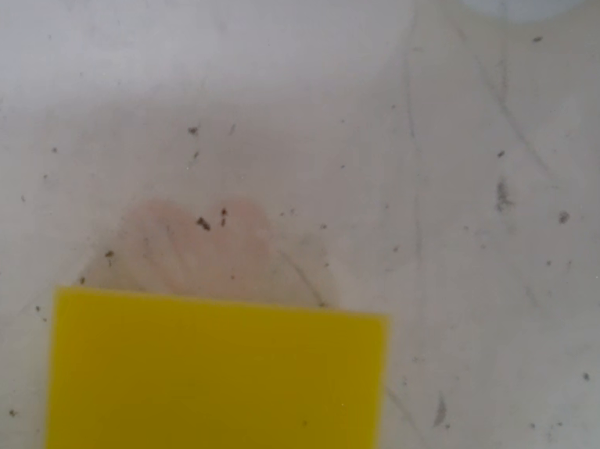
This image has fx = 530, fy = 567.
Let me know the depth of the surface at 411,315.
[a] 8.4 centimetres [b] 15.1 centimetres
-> b
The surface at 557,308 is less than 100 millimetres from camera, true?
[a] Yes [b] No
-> b
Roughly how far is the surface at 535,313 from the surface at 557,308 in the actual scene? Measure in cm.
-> 0.6 centimetres
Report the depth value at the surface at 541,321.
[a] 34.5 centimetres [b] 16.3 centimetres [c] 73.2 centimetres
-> b
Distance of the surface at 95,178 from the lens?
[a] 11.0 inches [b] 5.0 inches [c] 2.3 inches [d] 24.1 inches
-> b
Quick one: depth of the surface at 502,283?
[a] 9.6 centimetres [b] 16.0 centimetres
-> b
